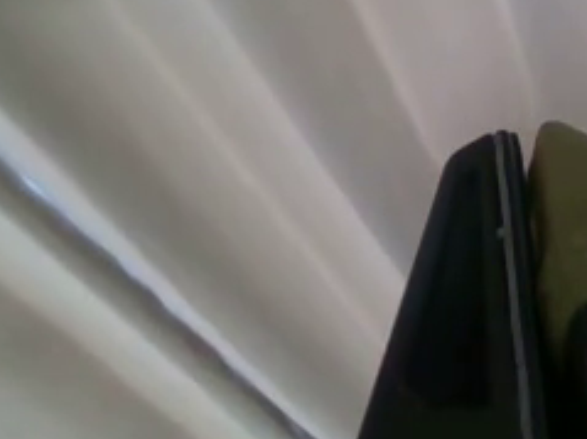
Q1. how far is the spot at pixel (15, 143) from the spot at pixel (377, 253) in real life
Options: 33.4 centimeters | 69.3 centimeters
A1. 33.4 centimeters

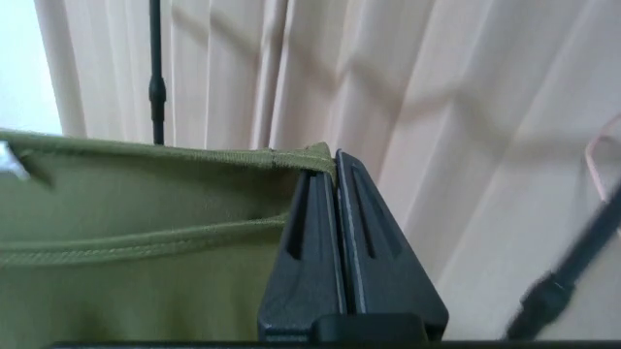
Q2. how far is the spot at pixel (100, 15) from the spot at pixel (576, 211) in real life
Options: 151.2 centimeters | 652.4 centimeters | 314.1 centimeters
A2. 151.2 centimeters

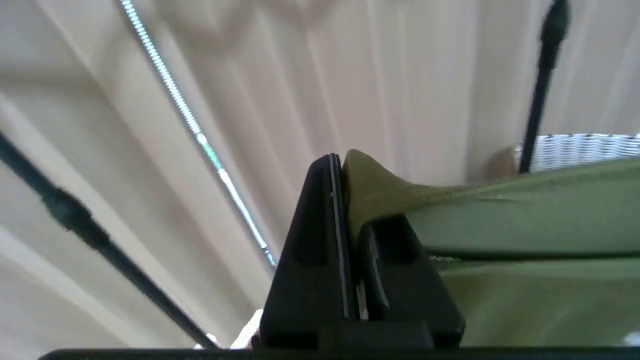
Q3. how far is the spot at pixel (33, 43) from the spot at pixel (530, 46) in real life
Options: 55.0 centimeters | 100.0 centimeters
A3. 100.0 centimeters

